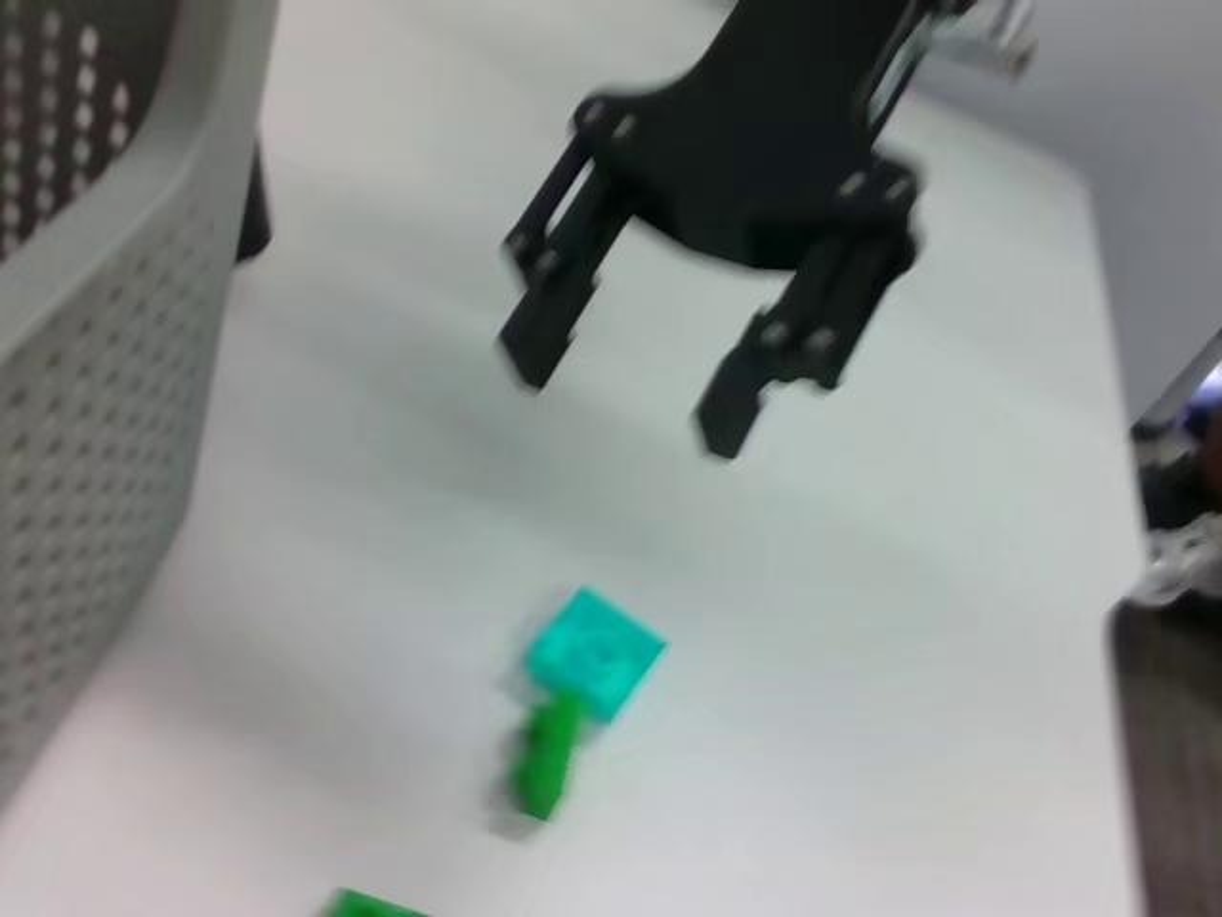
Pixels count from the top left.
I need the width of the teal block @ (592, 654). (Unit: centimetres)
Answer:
3.0 cm.
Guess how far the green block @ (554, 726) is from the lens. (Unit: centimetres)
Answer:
30.9 cm.
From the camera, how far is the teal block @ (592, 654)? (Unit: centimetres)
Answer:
33.7 cm.
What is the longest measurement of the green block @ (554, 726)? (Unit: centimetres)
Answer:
3.2 cm.
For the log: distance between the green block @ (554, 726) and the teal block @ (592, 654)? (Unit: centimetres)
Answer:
3.4 cm.
